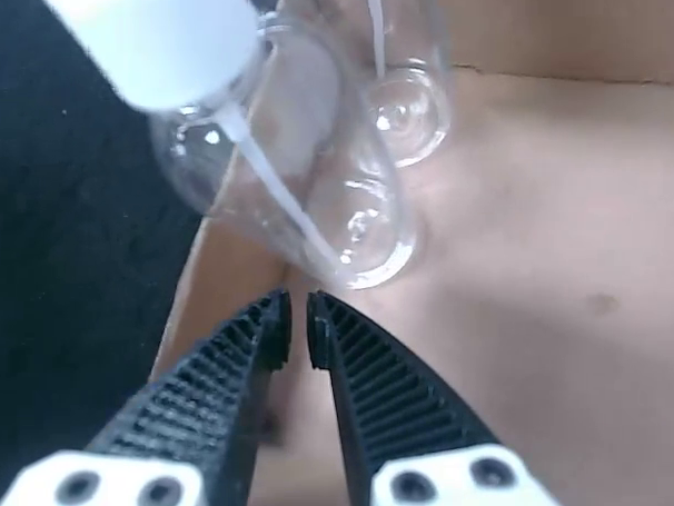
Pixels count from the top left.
### What depth would a depth sensor at the camera report for the spot at (615,404)? Measure in inches. Answer in JSON.
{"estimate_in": 5}

### Could you check if the spot at (446,340) is closer to the camera than 4 inches? Answer in JSON.
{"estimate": false}

### Please report the distance between the lens and the spot at (56,273). Measure in inches. Answer in JSON.
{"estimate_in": 8}

### Between the spot at (176,26) and the spot at (424,116), how much farther out is the latter? Measure in inches. Answer in JSON.
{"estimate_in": 4}

### Depth of the spot at (7,36) from the viewer? Measure in inches. Answer in JSON.
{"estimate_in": 10}

### how far away is the spot at (136,336) from the camera in this shot
Measure in inches. Answer in JSON.
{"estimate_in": 7}

### How long would a straight line from the spot at (424,116) to the spot at (176,26) be? Measure in inches. Answer in JSON.
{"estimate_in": 5}

### How far do you reckon the spot at (56,273) is from the spot at (7,36)? Measure in inches. Answer in JSON.
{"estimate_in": 6}

